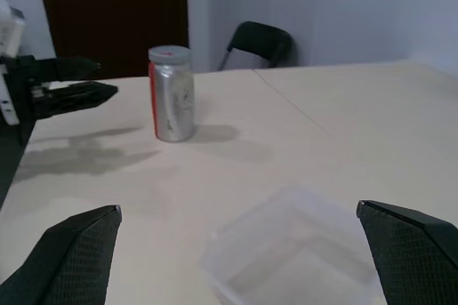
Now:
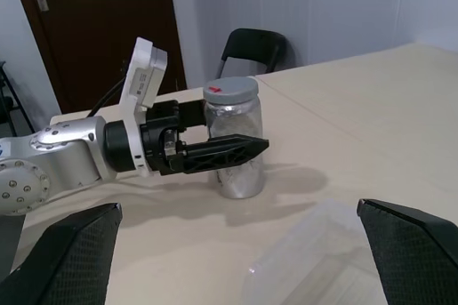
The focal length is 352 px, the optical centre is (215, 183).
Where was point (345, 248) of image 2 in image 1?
[306, 233]
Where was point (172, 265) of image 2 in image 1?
[145, 228]
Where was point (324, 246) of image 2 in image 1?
[287, 229]
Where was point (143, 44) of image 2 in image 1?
moved
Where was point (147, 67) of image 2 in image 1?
moved
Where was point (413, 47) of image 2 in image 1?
[410, 63]
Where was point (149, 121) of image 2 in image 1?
moved
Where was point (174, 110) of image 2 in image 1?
moved
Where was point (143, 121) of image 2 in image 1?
moved
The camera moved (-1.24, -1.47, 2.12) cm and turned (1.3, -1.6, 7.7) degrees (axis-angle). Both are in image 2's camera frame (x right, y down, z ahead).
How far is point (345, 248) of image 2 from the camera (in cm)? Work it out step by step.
Same point in image 1: (306, 233)
Lens distortion: small
Corrected for the turn = (306, 233) rotated by (-1.3, 1.6, -7.7) degrees = (323, 228)
Shift in x = 323 − 345 = -22 px
Pixels from centre = 323 − 215 = 108 px
Depth = (focal length × move right − pixels from centre × move ahead) / shift = (352 × (-1.24) − 108 × 2.12) / (-22) = (-436.48 − 228.96) / (-22) = -665.44 / (-22) = 30.2 cm
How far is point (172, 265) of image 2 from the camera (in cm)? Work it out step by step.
Same point in image 1: (145, 228)
Lens distortion: small
Corrected for the turn = (145, 228) rotated by (-1.3, 1.6, -7.7) degrees = (162, 244)
Shift in y = 244 − 265 = -21 px
Pixels from centre = 244 − 183 = 61 px
Depth = (focal length × move down − pixels from centre × move ahead) / shift = (352 × (-1.47) − 61 × 2.12) / (-21) = (-517.44 − 129.32) / (-21) = -646.76 / (-21) = 30.8 cm
